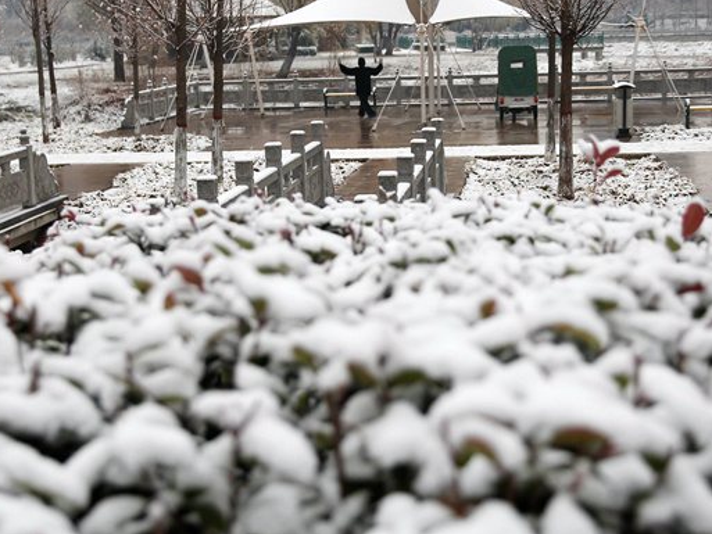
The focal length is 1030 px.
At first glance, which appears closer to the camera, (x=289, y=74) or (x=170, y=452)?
(x=170, y=452)

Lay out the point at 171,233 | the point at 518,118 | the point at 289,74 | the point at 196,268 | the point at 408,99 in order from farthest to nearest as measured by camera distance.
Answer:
the point at 289,74
the point at 408,99
the point at 518,118
the point at 171,233
the point at 196,268

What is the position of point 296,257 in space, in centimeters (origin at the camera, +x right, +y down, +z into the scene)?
(-15, -3, 264)

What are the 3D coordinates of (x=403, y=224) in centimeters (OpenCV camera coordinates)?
(16, -15, 358)

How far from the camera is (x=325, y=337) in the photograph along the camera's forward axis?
202cm

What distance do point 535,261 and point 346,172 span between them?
15.3 meters

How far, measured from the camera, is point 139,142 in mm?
22658

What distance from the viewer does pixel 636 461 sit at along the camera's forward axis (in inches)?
68.2

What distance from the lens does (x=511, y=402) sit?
1.79 metres

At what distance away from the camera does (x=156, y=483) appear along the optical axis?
190cm

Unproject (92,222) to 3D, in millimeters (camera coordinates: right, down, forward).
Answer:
(-986, -167, 3858)

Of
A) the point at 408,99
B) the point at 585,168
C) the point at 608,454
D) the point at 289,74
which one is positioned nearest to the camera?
the point at 608,454

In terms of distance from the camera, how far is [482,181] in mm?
16181

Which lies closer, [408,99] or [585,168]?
[585,168]

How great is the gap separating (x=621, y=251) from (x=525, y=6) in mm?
14406

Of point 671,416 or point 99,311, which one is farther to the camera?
point 99,311

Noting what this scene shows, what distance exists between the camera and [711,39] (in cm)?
6056

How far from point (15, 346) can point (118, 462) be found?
25.2 inches

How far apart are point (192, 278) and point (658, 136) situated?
19.4 m

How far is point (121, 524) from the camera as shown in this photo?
1854mm

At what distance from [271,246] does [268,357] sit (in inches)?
20.1

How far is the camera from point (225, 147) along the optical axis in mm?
22241

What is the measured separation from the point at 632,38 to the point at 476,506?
75.1 m
